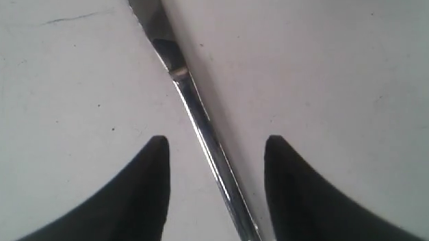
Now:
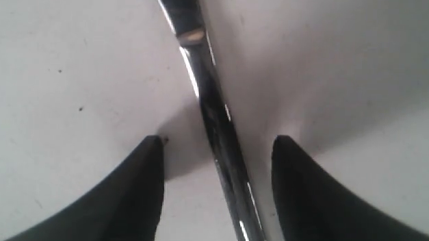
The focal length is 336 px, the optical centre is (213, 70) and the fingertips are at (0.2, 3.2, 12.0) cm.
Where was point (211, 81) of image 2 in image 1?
[197, 103]
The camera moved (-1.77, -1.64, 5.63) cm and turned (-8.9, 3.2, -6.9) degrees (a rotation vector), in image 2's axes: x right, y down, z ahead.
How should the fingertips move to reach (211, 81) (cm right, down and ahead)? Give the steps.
In image 1: (197, 103)
Lens distortion: small
Without the rotation = (197, 103) rotated by (8.9, -3.2, 6.9) degrees = (177, 48)
Parallax in x = 177 - 211 = -34 px
Pixels from centre = 177 - 213 = -36 px
Depth = (focal length · move right - pixels from centre · move ahead) / parallax = (336 · (-1.77) - (-36) · 5.63) / (-34) = (-594.72 - (-202.68)) / (-34) = -392.04 / (-34) = 11.5 cm
Right of the camera = (x - centre x) · depth / focal length = (211 - 213) · 11.5 / 336 = -0.1 cm
Down from the camera = (y - centre y) · depth / focal length = (81 - 70) · 11.5 / 336 = 0.4 cm
Offset = (right, down, depth) - fingertips = (-0.1, 0.4, 11.5) - (0.2, 3.2, 12.0) = (-0.3, -2.8, -0.5) cm
Would the fingertips close on that exact spot? no
